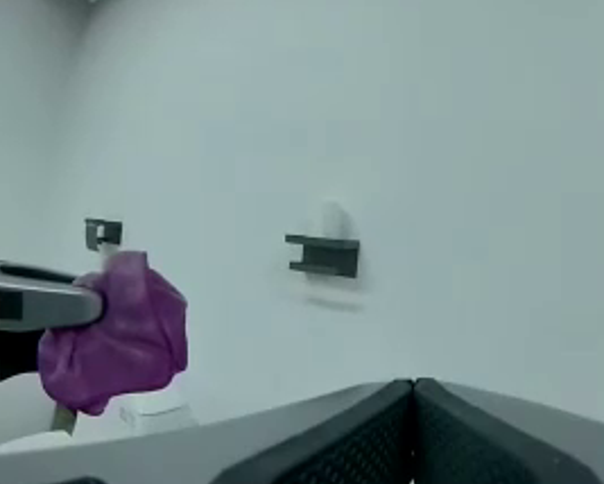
What is the depth value of pixel (x=143, y=227) in cm? Roughly is fine. Answer in a sentence. Along the camera's viewing axis, pixel (x=143, y=227) is 141 centimetres out.
how far apart pixel (x=602, y=245) and pixel (x=437, y=326)
In cm, please. Roughly is fine. Answer in a sentence. Pixel (x=602, y=245) and pixel (x=437, y=326) sit about 42 centimetres from each other.
Along the viewing direction, how far away is pixel (x=498, y=243) in cm? Roughly is fine. Answer in a sentence. Seen from the camera, pixel (x=498, y=243) lies at a depth of 66 centimetres.
dist pixel (x=123, y=229) to pixel (x=143, y=227) in cm? Roughly is fine. Answer in a sentence. The segment joining pixel (x=123, y=229) and pixel (x=143, y=227) has a length of 17 centimetres.
Check whether the distance from the camera to pixel (x=123, y=229) exceeds 370 centimetres. no
how far away is pixel (x=473, y=211) from the camera in this shot
In cm, please. Roughly is fine. Answer in a sentence. From the viewpoint of this photo, pixel (x=473, y=211) is 70 centimetres away.
In this picture, how far from the camera is pixel (x=437, y=326) in cm? Roughly is fine. Answer in a sentence. The estimated depth of pixel (x=437, y=326) from the camera is 74 centimetres.
Please compute the straight-line distance between pixel (x=473, y=211) and pixel (x=182, y=281). In cm, please. Roughly is fine. Answer in a sentence. The distance from pixel (x=473, y=211) to pixel (x=182, y=281) is 100 centimetres.
